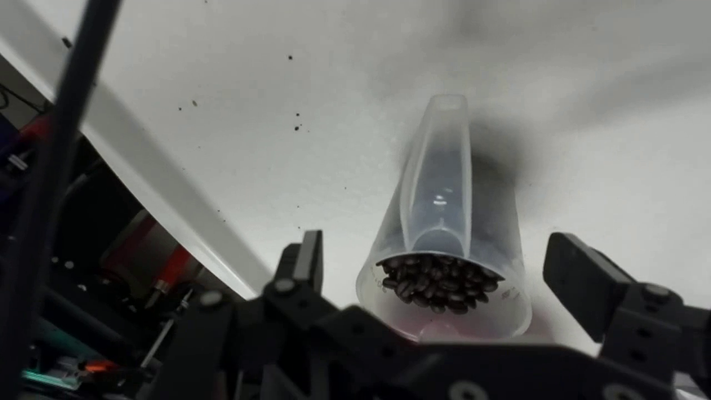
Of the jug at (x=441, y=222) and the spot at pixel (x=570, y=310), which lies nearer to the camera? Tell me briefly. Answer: The spot at pixel (x=570, y=310).
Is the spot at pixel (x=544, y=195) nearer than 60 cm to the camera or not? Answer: Yes.
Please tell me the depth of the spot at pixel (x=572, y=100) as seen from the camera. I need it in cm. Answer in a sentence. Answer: The depth is 20.4 cm.
